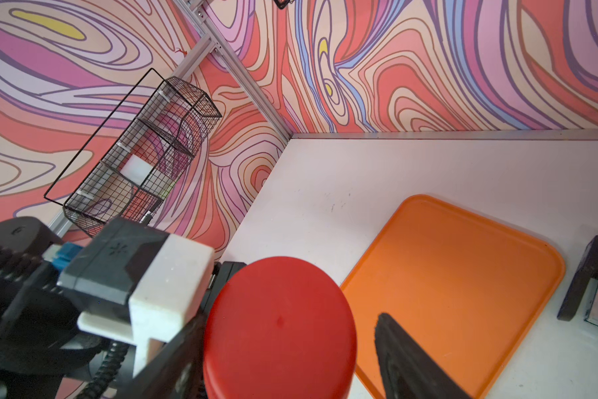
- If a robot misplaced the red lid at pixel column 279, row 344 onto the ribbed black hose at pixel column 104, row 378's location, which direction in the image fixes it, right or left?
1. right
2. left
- 1
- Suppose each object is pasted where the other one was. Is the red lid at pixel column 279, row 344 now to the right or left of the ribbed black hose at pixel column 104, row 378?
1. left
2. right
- 1
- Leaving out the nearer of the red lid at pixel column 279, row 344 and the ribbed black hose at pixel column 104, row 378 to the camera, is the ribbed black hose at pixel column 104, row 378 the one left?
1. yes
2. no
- 1
